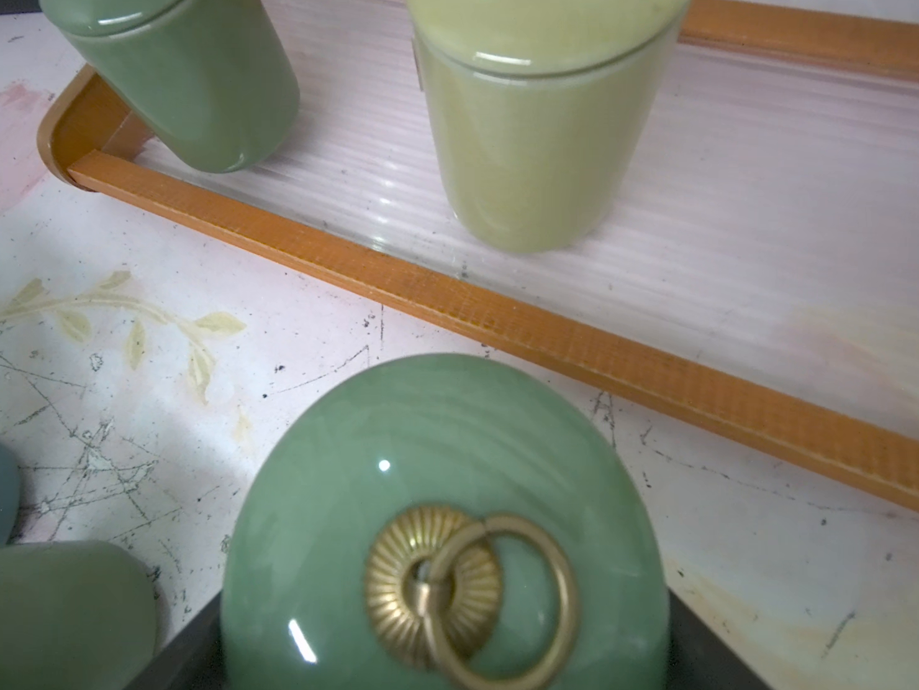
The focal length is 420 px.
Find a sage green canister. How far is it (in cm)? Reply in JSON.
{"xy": [442, 505], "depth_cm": 7.0}
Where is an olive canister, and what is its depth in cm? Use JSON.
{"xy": [541, 64], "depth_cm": 10.2}
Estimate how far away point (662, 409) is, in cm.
15.0
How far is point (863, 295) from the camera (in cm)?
16.7
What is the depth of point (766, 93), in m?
0.199
